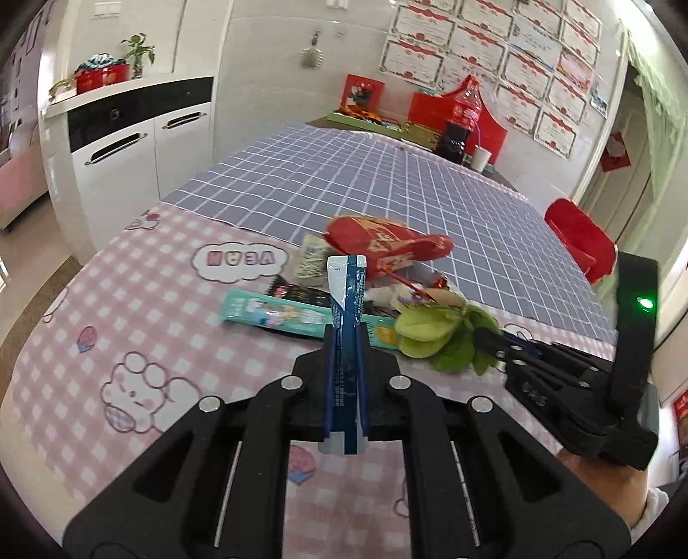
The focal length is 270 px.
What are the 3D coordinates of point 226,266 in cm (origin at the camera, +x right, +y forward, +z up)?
(-11.4, 23.4, -0.2)

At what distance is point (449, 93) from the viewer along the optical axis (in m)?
0.949

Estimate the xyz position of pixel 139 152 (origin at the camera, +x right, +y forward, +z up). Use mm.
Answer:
(-848, 769, 465)

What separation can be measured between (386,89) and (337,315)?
122.5 cm

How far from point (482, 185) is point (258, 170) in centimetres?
66.0

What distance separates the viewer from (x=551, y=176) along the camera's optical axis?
106.4cm

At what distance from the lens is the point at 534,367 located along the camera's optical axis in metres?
0.122

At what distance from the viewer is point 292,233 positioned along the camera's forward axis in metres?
0.297

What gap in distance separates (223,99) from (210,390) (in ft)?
4.905

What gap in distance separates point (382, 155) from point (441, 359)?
1.850 feet

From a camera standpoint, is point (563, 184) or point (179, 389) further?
point (563, 184)

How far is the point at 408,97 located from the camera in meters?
1.017

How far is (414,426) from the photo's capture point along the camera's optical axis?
0.189 feet

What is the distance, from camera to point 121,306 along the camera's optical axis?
164 millimetres

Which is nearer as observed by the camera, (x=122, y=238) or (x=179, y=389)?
(x=179, y=389)

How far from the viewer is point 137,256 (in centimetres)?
20.8

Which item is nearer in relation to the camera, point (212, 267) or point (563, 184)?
point (212, 267)
